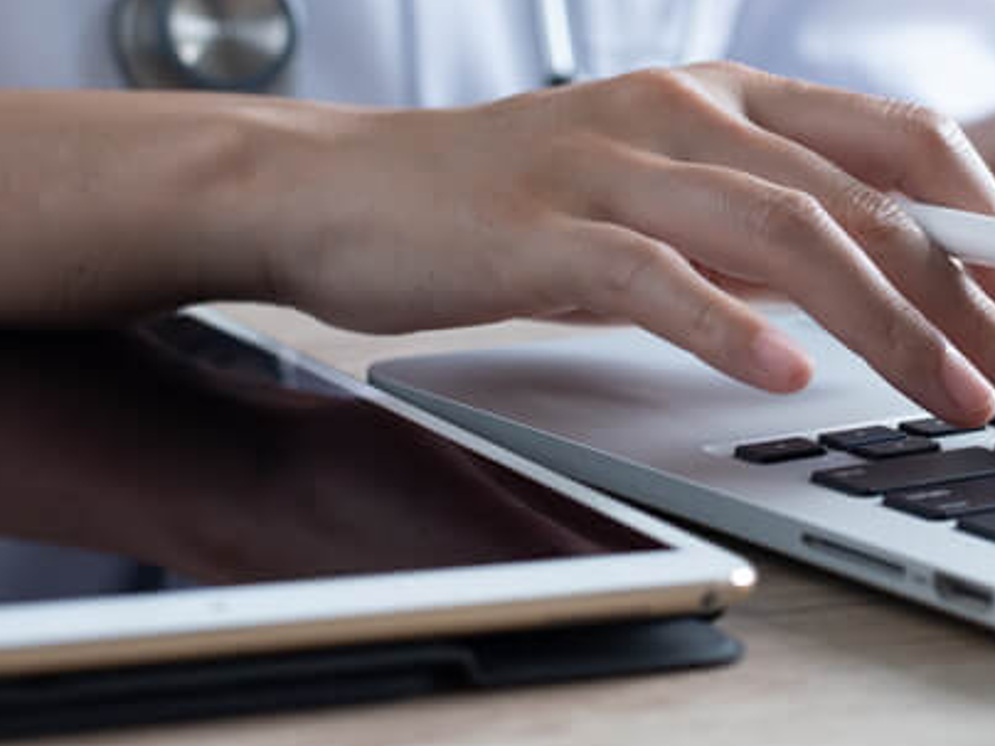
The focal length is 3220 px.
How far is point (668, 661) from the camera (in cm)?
49.7
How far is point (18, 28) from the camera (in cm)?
95.4
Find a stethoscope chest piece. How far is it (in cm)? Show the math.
Pixel: (205, 23)
Opposite edges: (114, 23), (299, 23)
Apparent size = 299 - 114 = 185 px
Physical size ≈ 5.4 cm
Distance from the camera = focal length × physical size / apparent size = 3220 × 5.4 / 185 = 94.0 cm
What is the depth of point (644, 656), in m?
0.498
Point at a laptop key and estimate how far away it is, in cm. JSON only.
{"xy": [914, 471], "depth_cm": 56.1}
